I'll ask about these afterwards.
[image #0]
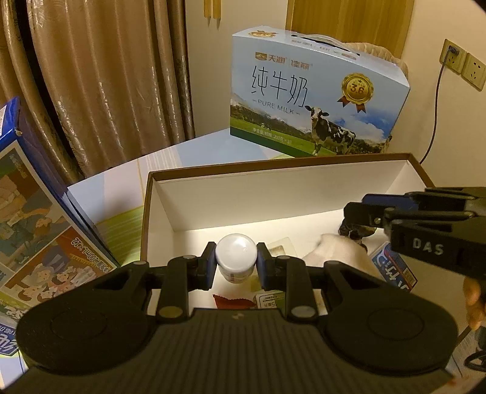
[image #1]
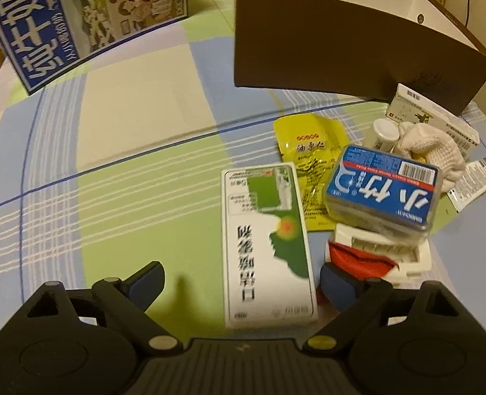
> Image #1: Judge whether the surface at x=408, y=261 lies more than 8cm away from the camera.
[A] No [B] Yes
B
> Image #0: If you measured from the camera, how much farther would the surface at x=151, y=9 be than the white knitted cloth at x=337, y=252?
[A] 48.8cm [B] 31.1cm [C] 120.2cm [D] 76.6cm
A
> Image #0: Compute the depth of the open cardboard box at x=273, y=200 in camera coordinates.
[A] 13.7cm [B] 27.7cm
B
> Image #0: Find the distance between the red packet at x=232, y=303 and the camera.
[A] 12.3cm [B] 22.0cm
B
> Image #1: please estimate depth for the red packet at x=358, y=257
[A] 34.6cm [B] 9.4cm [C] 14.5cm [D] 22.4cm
C
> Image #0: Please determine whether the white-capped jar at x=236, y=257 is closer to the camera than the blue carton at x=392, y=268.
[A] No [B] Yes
B
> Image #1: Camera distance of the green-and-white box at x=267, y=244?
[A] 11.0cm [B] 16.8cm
B
